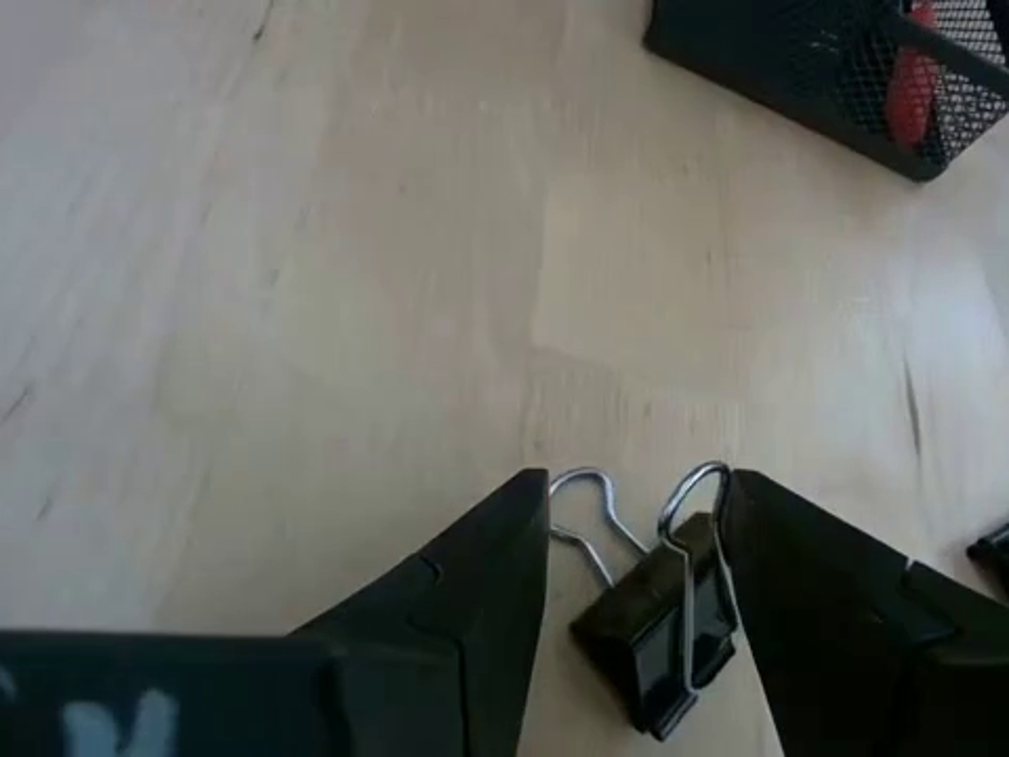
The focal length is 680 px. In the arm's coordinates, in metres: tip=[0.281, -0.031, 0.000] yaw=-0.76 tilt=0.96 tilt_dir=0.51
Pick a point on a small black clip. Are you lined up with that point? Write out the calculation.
Small black clip: at (661, 608)
Going straight down, the gripper lands at: (606, 513)
Error right in the image ~ 0.006 m
Error up in the image ~ -0.016 m
Image right, in the arm's axes = (cos(yaw), sin(yaw)) = (cos(-0.76), sin(-0.76)) = (0.725, -0.689)
Image up, in the arm's axes = (-sin(yaw), cos(yaw)) = (0.689, 0.725)
Move = error right * image right + error up * image up = 0.006 * (0.725, -0.689) + (-0.016) * (0.689, 0.725) = (-0.007, -0.016) m
Target = tip + move = (0.281, -0.031) + (-0.007, -0.016) = (0.274, -0.047) m
Length of the move = sqrt((-0.007)**2 + (-0.016)**2) = 0.017 m
Lined up (within 0.02 m)? 0.017 < 0.02, so yes
